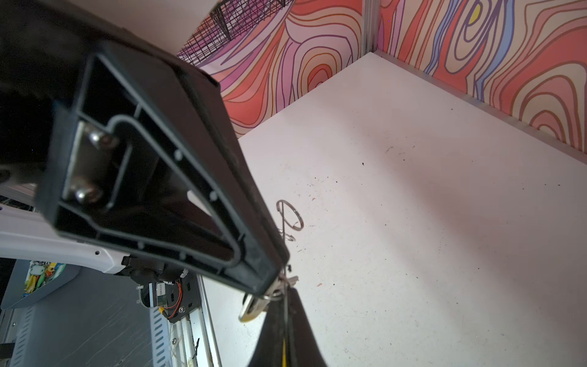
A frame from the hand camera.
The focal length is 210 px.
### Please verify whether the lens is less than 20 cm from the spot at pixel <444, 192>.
No

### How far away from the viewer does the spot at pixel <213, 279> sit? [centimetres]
It's about 7.3 cm away.

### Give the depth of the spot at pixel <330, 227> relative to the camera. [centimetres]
Close to 42.2 cm.

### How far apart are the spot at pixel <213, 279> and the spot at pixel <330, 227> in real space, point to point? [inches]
Estimated: 14.8 in.

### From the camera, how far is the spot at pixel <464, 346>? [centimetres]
That's 28.8 cm.

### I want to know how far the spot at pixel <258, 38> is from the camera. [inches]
21.0 in or so.

